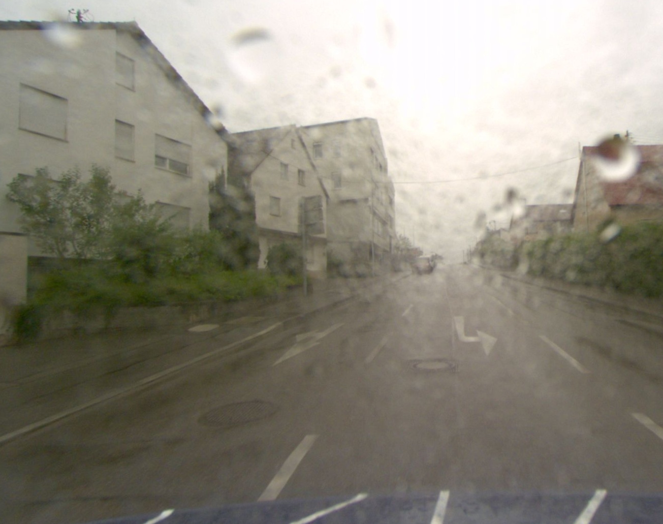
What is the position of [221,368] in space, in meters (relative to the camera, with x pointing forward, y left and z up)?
(8.49, 1.69, -1.79)

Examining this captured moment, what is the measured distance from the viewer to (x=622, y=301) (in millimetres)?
13149

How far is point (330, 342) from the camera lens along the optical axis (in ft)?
33.2

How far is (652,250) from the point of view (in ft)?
38.9

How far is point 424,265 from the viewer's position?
150ft

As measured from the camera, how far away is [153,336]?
11.8 m

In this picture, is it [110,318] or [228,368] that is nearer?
[228,368]

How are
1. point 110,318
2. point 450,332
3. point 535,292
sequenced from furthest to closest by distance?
1. point 535,292
2. point 110,318
3. point 450,332

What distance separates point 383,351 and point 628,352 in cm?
429

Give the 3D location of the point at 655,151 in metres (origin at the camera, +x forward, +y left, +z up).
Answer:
(29.43, -23.82, 8.25)

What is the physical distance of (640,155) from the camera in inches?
1155

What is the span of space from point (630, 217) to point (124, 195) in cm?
2743

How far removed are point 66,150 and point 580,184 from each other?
31.9 m

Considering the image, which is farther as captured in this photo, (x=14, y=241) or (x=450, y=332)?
(x=14, y=241)

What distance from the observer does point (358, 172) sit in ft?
156

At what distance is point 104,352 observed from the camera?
10102mm

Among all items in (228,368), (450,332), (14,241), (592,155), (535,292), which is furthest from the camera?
(592,155)

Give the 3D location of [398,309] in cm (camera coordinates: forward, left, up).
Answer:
(1535, -234, -159)

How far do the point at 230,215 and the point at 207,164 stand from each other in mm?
3425

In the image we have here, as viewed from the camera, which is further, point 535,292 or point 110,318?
point 535,292

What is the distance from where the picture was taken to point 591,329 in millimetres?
9293

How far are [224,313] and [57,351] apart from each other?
3971 millimetres

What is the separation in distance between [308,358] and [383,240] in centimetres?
4805
